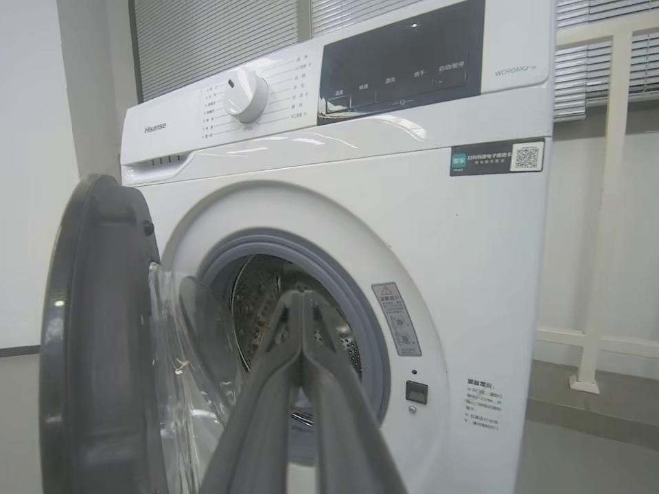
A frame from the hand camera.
| range to the white front-loading washing machine at pixel (470, 227) (inches) | 11.1 |
| pixel (360, 219) distance from the white front-loading washing machine at pixel (470, 227) (inches) | 3.8 |
| pixel (360, 219) camera depth (inches) | 13.0 |
| pixel (10, 297) range from camera (inches) | 44.0 |
| pixel (457, 447) depth (inches) | 12.3 |
| pixel (276, 34) or pixel (143, 34) farther away | pixel (143, 34) |
